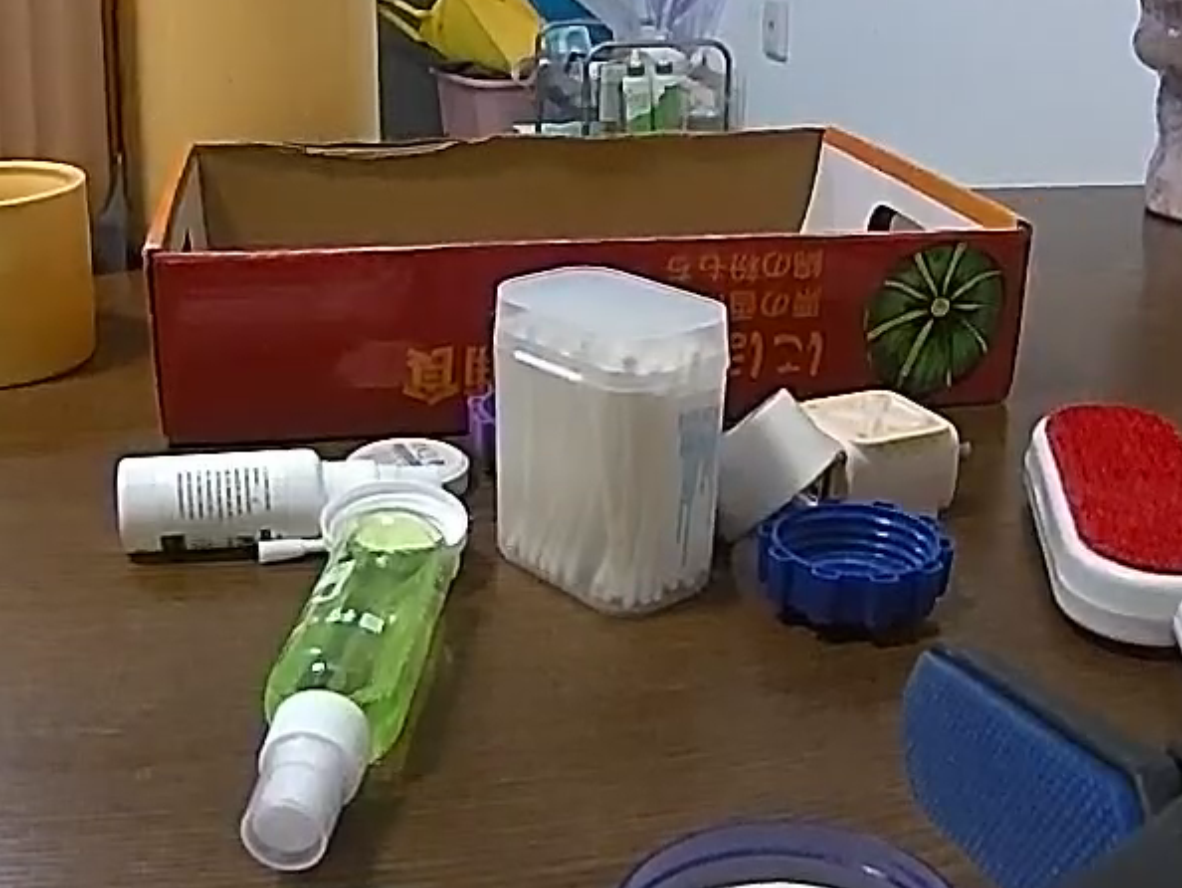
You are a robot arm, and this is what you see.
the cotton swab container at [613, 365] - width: 6.3 cm
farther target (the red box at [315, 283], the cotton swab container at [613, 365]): the red box
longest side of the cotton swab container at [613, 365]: 9.4 cm
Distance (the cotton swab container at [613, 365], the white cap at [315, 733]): 12.8 cm
